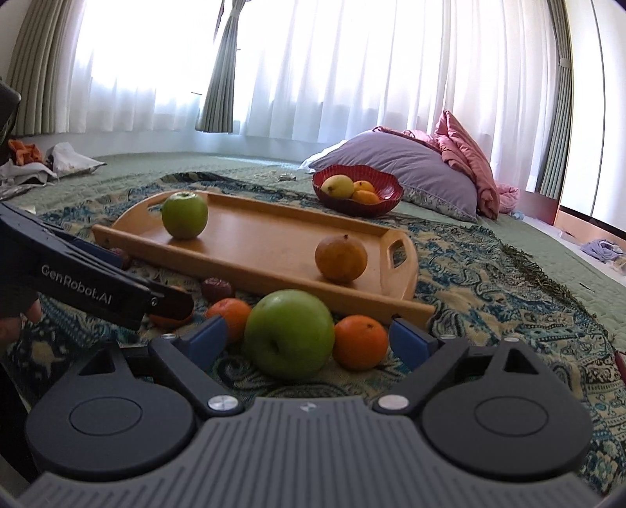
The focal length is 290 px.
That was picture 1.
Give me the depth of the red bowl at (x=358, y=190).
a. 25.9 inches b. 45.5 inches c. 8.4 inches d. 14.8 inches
a

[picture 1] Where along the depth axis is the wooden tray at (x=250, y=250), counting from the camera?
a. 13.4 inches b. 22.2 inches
a

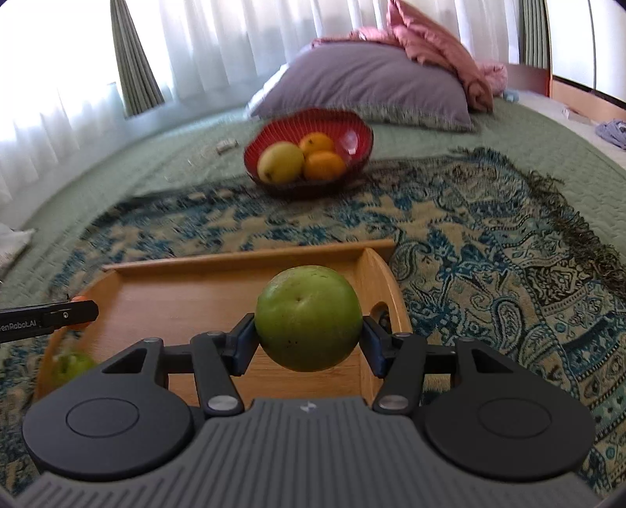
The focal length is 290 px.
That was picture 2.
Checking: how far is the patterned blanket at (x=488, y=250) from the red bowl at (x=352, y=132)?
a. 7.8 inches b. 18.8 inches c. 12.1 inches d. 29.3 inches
c

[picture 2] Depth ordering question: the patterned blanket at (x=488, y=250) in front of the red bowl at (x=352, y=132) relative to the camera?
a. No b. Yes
b

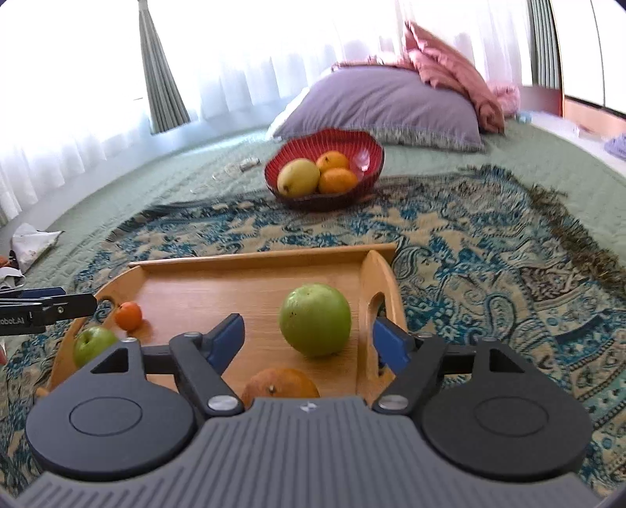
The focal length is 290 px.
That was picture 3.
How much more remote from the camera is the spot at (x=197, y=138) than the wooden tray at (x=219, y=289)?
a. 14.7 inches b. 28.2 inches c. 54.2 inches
c

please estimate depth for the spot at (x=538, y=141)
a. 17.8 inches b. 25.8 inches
b

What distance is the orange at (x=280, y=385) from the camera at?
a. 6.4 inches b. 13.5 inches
a

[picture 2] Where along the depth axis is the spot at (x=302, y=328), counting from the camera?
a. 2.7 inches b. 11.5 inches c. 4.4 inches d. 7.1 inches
c

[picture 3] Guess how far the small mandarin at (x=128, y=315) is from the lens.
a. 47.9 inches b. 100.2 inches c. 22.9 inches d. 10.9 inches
d

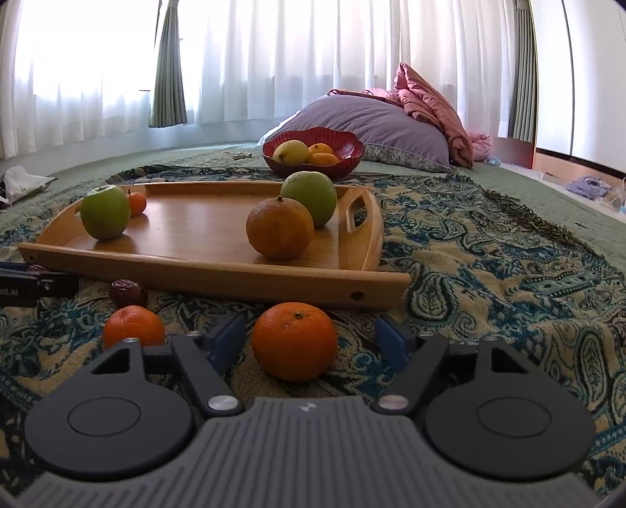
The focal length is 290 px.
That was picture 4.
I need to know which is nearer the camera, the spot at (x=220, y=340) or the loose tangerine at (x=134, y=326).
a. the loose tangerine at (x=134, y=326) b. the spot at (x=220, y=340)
b

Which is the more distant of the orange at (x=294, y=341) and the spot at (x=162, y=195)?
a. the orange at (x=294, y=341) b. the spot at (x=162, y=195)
b

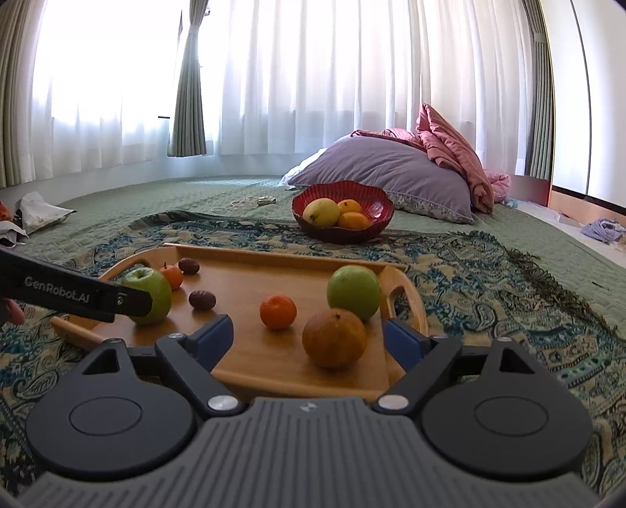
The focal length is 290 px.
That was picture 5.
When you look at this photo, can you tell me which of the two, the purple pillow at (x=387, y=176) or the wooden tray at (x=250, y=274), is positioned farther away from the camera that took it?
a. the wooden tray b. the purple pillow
b

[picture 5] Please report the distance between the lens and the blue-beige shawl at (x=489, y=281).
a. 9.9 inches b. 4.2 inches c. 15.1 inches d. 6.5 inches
c

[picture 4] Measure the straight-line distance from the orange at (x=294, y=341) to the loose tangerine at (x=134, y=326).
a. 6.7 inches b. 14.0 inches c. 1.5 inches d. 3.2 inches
d

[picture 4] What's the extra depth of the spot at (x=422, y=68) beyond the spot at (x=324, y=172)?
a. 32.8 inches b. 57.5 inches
a

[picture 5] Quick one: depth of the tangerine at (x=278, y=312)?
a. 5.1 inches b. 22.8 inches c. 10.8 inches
c

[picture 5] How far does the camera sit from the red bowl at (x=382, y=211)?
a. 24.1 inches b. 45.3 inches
a

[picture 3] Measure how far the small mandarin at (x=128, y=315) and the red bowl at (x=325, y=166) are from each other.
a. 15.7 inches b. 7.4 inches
a

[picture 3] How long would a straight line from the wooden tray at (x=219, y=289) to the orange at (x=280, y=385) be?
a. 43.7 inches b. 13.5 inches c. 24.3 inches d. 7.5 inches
d

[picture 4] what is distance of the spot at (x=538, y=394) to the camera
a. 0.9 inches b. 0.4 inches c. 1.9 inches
c

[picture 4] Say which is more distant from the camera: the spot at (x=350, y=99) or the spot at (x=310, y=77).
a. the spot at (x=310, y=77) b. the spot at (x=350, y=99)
a

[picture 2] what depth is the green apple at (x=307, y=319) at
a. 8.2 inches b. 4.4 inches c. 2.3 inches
b

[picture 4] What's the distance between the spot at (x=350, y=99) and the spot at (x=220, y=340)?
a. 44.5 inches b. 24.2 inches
a

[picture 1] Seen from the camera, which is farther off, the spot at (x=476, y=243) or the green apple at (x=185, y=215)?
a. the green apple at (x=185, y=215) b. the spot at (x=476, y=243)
b

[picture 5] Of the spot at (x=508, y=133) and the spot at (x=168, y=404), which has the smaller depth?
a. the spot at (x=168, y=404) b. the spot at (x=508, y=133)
a

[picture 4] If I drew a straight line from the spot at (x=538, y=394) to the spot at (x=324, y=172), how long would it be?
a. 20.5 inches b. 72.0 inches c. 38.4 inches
a

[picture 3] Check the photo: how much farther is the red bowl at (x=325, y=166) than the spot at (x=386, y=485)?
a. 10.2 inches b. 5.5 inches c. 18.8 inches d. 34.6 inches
c

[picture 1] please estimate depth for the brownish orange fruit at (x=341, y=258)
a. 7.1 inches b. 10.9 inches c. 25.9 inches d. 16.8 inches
b

